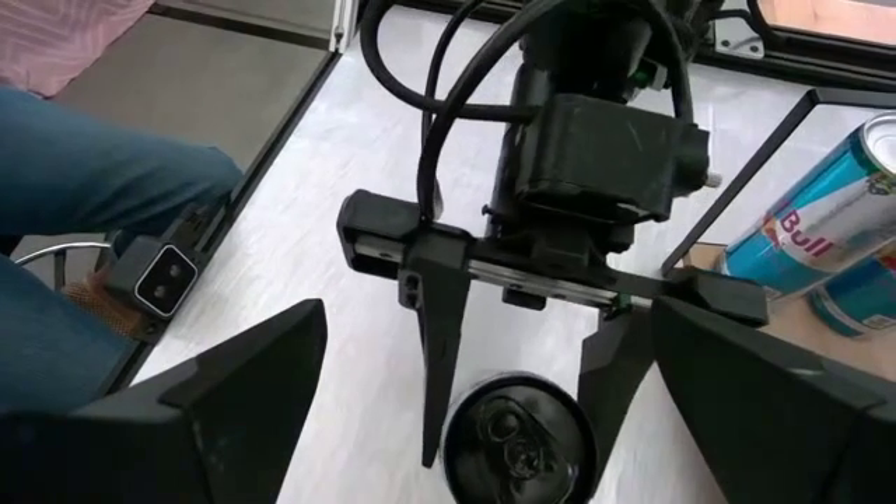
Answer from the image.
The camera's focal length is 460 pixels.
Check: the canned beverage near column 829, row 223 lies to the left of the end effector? No
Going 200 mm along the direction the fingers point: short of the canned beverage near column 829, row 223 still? No
